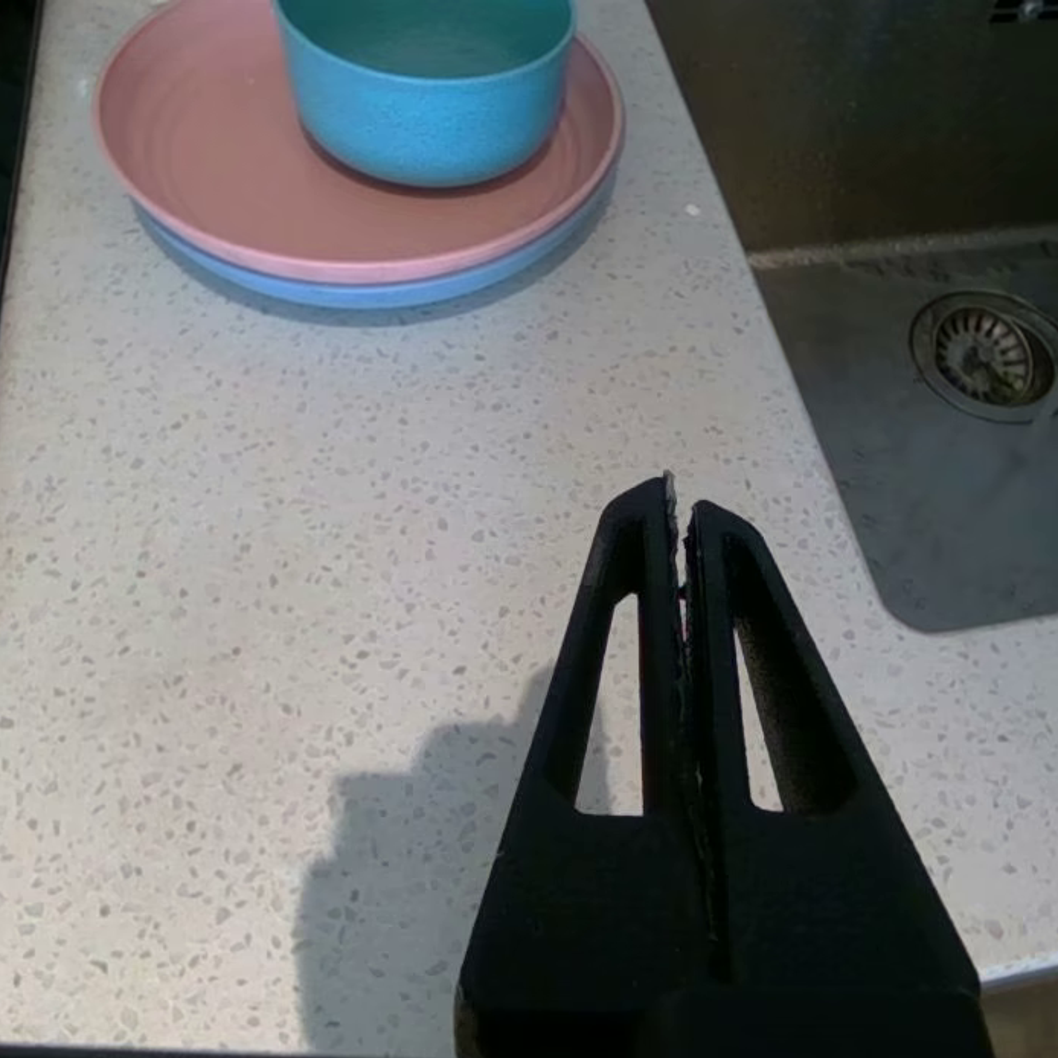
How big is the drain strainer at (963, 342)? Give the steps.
Real size ≈ 9.6 cm
Endpoints: (915, 321), (1053, 383)
Apparent size = √((1053 - 915)² + (383 - 321)²) = 151 px
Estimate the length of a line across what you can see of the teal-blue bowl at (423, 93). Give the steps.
Real size ≈ 9.4 cm
Endpoints: (293, 93), (561, 93)
Apparent size = 561 - 293 = 268 px
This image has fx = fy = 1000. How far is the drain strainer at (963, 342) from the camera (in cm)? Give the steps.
Depth = focal length · real size / apparent size = 1000 · 9.6 / 151 = 63.6 cm
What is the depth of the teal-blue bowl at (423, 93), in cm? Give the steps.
Depth = focal length · real size / apparent size = 1000 · 9.4 / 268 = 35.1 cm
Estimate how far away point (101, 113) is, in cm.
33.8
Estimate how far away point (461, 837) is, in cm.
24.6
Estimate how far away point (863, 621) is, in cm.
28.8
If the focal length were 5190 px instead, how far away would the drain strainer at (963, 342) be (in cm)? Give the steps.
Depth = focal length · real size / apparent size = 5190 · 9.6 / 151 = 330.0 cm
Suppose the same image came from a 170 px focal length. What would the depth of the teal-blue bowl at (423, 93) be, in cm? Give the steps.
Depth = focal length · real size / apparent size = 170 · 9.4 / 268 = 6.0 cm
